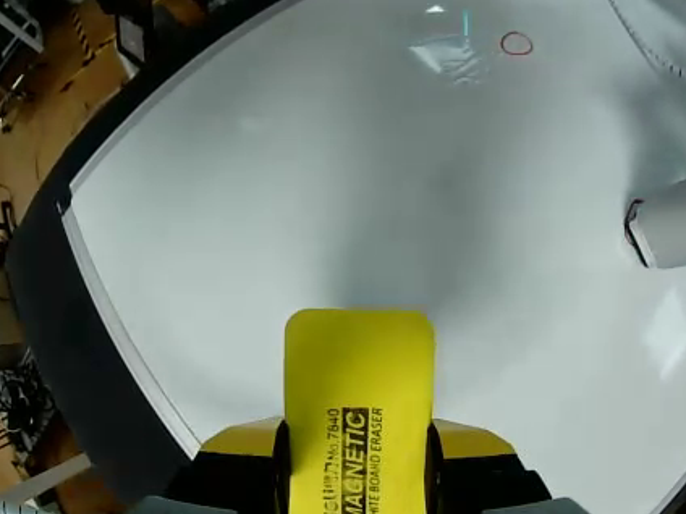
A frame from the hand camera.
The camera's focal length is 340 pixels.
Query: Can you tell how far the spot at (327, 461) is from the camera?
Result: About 9.1 centimeters
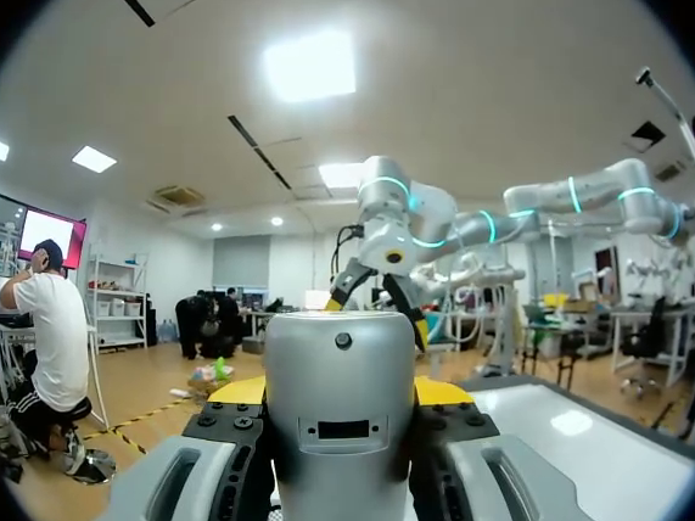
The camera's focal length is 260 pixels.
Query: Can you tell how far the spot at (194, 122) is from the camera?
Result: About 190.2 centimeters
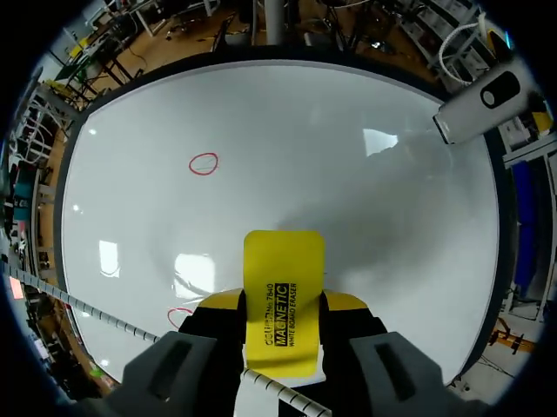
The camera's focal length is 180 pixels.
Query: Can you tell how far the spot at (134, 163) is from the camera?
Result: About 16.9 centimeters
